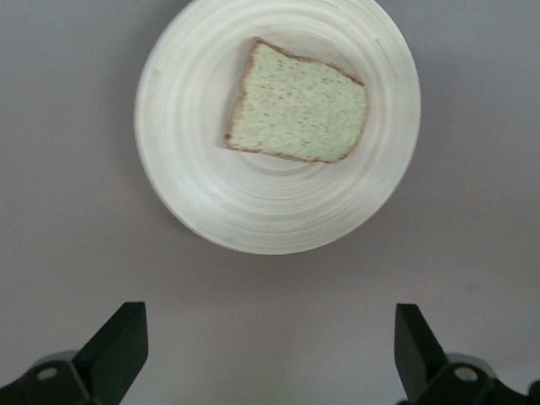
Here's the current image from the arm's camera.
<question>Based on the image, should the gripper go right or left to line up with the bread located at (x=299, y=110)?</question>
<answer>right</answer>
<question>On which side of the gripper's jaws does the plate located at (x=254, y=203) appear in the photo, left or right?</question>
<answer>left</answer>
<question>Up or down in the image: which way must the plate located at (x=254, y=203) move to reach the bread?</question>
<answer>up</answer>
